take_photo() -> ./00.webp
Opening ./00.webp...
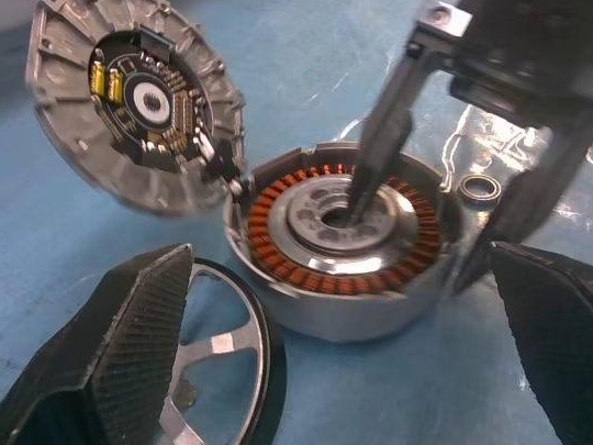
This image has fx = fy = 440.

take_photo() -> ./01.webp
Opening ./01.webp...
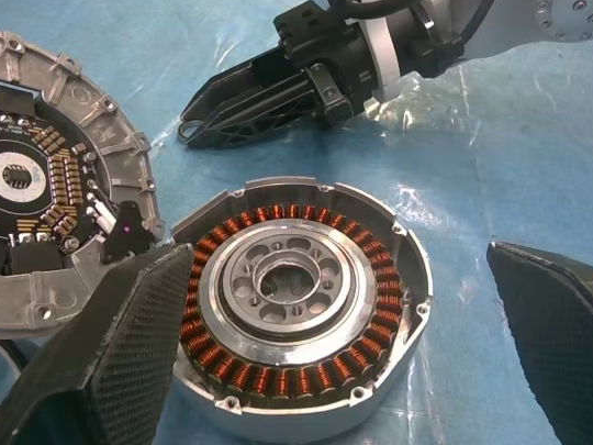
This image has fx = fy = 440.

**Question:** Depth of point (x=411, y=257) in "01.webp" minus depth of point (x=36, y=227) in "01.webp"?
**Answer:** 28 millimeters

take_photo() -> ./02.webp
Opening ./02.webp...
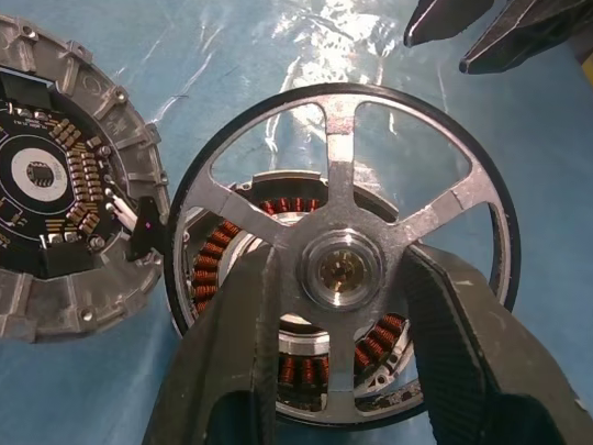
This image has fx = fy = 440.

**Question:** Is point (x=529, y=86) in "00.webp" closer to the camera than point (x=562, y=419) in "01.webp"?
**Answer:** No

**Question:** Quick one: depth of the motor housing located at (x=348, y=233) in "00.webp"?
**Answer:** 162 millimeters

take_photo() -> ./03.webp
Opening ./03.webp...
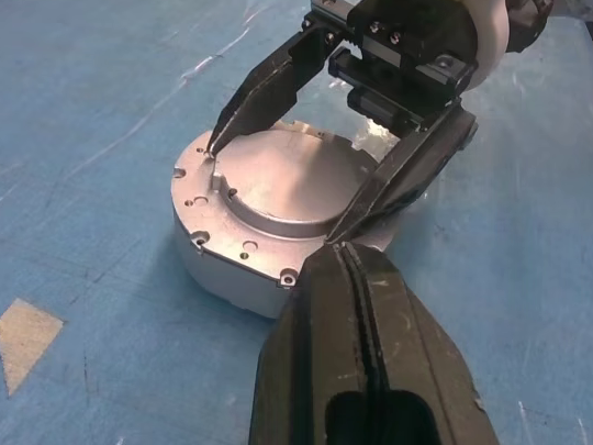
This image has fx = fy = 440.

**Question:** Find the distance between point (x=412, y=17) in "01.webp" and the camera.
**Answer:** 203 millimeters

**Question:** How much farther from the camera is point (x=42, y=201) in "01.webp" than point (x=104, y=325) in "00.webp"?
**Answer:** 57 millimeters

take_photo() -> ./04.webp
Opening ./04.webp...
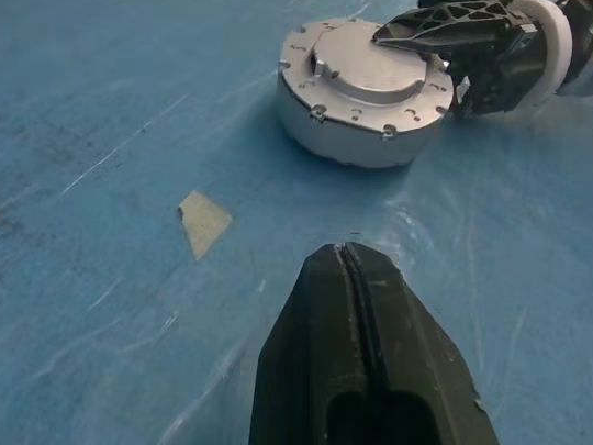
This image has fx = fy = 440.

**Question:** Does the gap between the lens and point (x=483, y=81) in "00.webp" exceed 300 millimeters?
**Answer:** No

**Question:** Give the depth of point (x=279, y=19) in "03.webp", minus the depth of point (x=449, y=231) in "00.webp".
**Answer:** 184 millimeters

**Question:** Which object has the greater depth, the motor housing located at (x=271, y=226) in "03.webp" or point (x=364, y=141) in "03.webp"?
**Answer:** Point (x=364, y=141) in "03.webp"

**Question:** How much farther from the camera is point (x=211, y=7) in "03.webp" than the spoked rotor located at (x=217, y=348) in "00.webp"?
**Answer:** 200 millimeters

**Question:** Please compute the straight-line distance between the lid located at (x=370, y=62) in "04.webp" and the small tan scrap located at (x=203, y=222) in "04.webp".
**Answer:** 112 millimeters

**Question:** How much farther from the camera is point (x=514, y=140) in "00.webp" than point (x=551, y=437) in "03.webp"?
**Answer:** 92 millimeters

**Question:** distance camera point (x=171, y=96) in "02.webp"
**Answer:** 250 millimeters

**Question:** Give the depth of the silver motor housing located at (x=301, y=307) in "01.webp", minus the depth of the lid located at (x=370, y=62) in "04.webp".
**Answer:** -77 millimeters

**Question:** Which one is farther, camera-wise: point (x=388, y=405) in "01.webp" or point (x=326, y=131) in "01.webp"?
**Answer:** Point (x=326, y=131) in "01.webp"

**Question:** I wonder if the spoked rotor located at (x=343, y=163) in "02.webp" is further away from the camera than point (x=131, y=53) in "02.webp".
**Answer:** No

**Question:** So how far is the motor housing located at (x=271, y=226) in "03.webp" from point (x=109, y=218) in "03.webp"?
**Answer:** 91 millimeters

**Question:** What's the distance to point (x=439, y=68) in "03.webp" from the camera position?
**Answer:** 157 millimeters

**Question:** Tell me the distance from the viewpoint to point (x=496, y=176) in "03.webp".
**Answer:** 246 millimeters

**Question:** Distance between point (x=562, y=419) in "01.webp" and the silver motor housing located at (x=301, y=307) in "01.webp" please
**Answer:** 74 millimeters

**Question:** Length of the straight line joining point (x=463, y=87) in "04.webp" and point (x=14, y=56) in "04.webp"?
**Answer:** 260 millimeters

